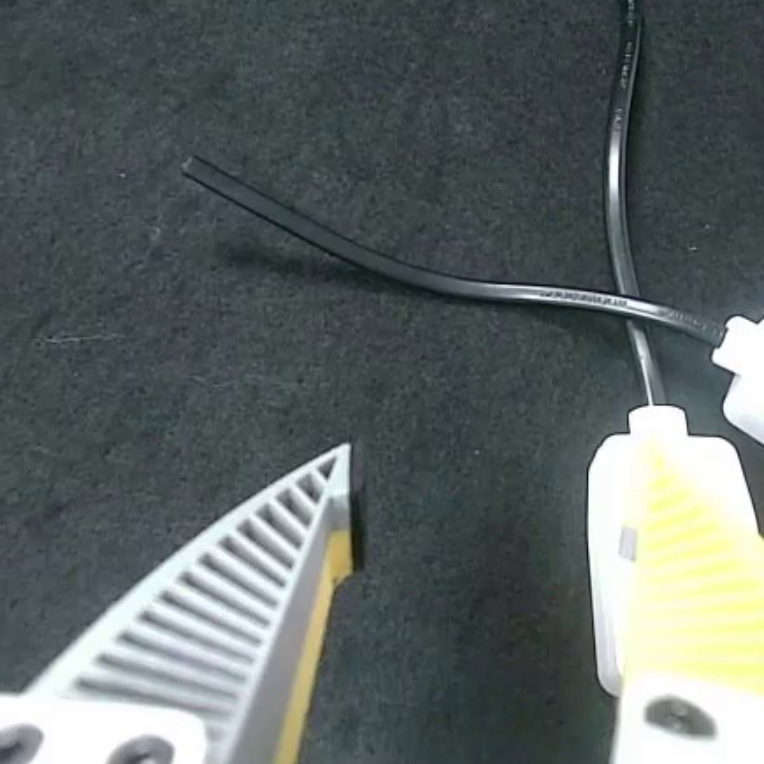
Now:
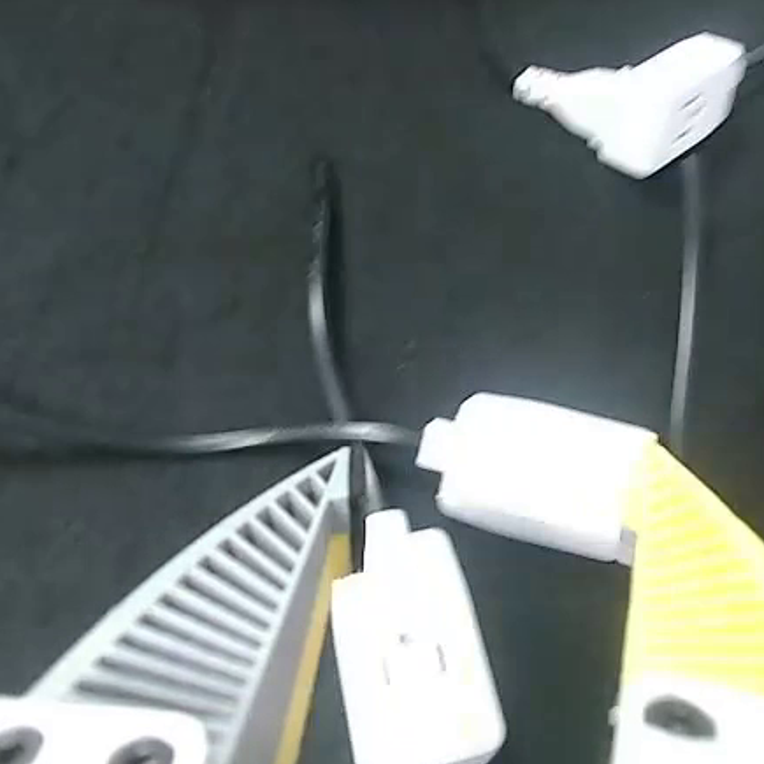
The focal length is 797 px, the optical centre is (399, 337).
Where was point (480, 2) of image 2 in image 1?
out of view
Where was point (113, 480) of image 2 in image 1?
[367, 305]
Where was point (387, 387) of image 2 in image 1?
[679, 265]
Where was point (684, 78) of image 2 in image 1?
out of view
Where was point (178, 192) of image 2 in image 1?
[466, 5]
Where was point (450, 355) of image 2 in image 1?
[759, 243]
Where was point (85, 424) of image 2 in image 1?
[343, 240]
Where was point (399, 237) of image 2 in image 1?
[715, 97]
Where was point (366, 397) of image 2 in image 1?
[653, 272]
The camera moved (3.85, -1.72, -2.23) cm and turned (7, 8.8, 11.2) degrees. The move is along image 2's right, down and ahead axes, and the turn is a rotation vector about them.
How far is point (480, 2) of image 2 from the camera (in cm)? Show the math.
Match in image 1: out of view, so can't triangulate
Estimated depth ≈ 31.1 cm
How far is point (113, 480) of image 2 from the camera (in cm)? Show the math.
Match in image 1: (367, 305)
Lens distortion: small
With the camera's turn undone = (367, 305) rotated by (-7, -8.8, -11.2) degrees = (247, 422)
Shift in x = 247 − 113 = 134 px
Pixels from centre = 247 − 399 = -152 px
Depth = (focal length × move right − pixels from centre × move ahead) ÷ shift = (797 × 3.85 − (-152) × (-2.23)) ÷ 134 = (3068.45 − 338.96) ÷ 134 = 2729.49 ÷ 134 = 20.4 cm
